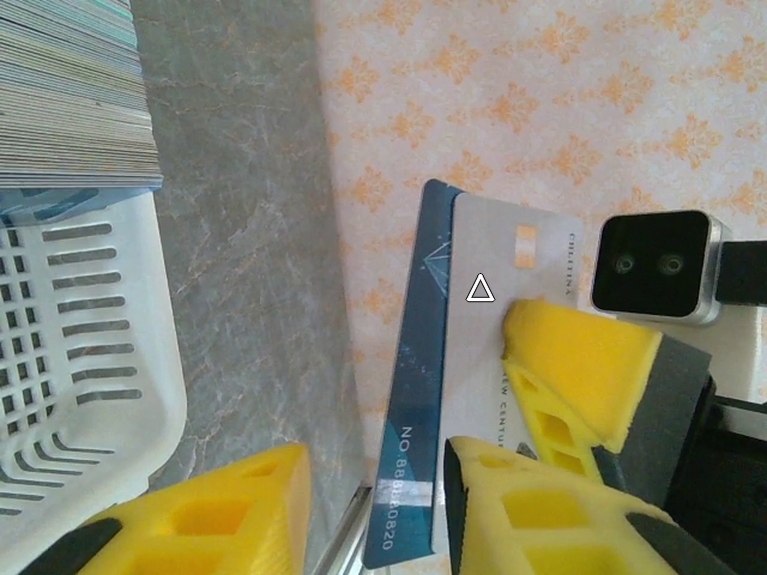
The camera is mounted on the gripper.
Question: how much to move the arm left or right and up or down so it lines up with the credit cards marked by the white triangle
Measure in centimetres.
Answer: 2.3 centimeters to the right / 2.3 centimeters up

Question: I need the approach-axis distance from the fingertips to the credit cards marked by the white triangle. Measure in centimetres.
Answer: 3.2 centimeters

